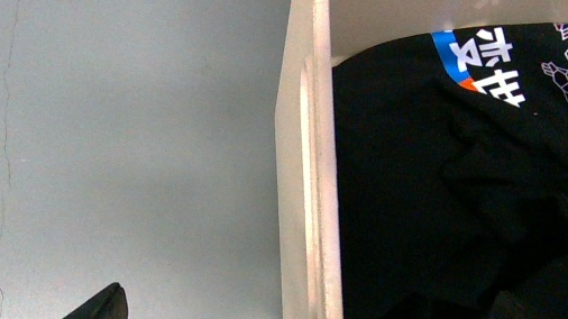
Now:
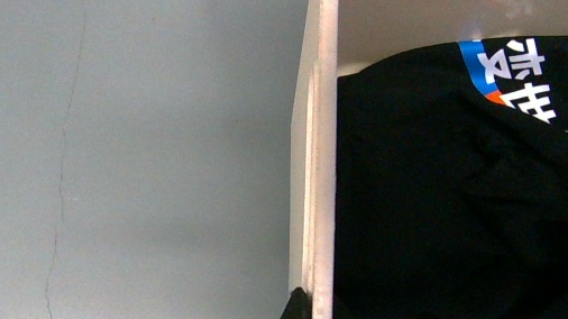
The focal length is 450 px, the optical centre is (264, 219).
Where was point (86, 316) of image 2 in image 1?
[44, 293]
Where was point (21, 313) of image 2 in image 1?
out of view
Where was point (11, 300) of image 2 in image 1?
out of view
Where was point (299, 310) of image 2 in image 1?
on the gripper
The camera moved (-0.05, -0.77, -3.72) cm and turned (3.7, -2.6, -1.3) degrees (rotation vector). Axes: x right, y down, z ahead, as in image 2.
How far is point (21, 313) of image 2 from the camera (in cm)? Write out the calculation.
Match in image 1: out of view, so can't triangulate
Depth by eye: about 33.5 cm
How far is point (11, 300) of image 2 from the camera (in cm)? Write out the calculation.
Match in image 1: out of view, so can't triangulate
Depth by eye: about 33.7 cm
